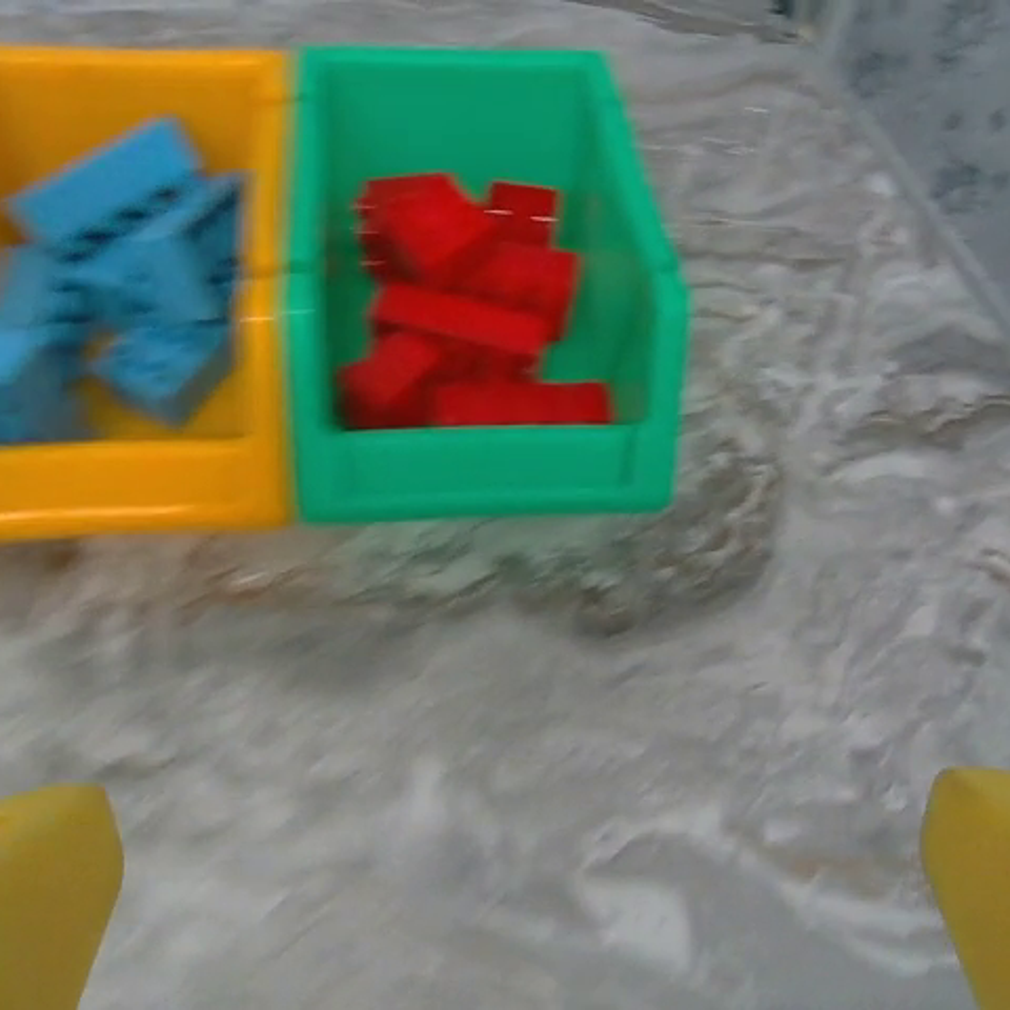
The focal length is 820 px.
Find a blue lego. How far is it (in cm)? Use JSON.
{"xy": [95, 200], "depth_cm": 29.2}
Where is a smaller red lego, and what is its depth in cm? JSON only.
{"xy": [386, 388], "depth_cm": 27.5}
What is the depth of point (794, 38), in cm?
49.1
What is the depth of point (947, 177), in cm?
47.2
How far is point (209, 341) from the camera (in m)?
0.296
